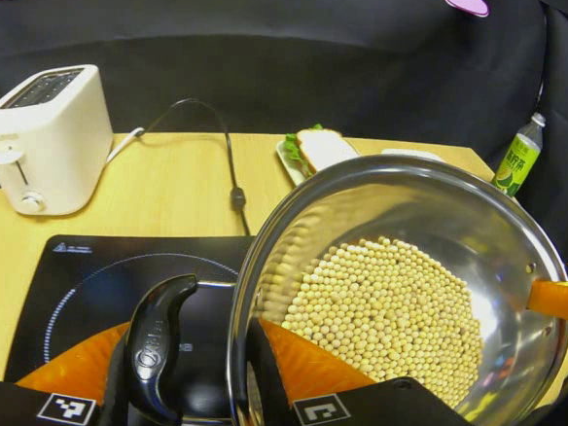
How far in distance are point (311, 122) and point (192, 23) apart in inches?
13.51

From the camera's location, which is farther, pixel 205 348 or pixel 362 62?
pixel 362 62

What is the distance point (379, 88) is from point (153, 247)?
610mm

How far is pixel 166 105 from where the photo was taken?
21.45 inches

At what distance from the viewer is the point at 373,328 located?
0.651 ft

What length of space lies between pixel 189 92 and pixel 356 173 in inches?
18.43

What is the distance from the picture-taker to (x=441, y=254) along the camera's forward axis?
0.25m

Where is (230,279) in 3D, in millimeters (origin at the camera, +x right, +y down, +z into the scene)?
(-46, 69, 274)

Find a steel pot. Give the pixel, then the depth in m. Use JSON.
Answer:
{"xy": [411, 295], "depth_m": 0.223}

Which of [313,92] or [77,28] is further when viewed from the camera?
[313,92]

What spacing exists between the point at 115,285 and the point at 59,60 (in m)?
0.50

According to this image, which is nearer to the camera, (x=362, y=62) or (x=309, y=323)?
(x=309, y=323)

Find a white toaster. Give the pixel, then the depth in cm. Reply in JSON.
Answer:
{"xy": [47, 139], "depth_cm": 25.8}

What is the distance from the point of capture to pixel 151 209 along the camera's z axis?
38.5 cm

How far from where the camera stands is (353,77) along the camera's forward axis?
599 mm

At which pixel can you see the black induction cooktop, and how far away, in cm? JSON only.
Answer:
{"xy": [90, 285], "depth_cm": 23.6}

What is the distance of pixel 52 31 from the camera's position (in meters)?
0.35

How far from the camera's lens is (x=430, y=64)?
602mm

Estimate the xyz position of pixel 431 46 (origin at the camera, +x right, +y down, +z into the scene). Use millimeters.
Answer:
(375, -413, 568)

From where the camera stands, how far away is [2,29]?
297 mm

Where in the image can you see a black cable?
(231, 168)
